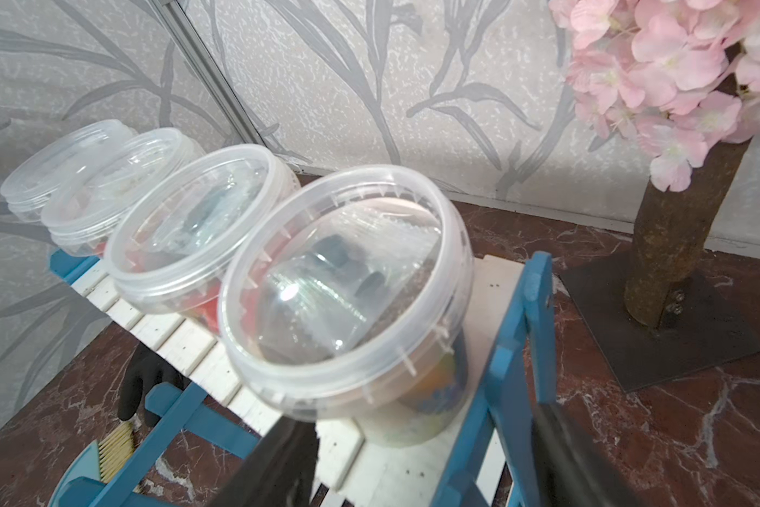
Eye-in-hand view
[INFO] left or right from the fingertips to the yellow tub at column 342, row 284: left
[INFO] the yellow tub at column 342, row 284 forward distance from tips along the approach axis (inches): 0.8
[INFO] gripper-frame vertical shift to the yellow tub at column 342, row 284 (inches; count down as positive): -0.9
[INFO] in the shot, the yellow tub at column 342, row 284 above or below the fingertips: above
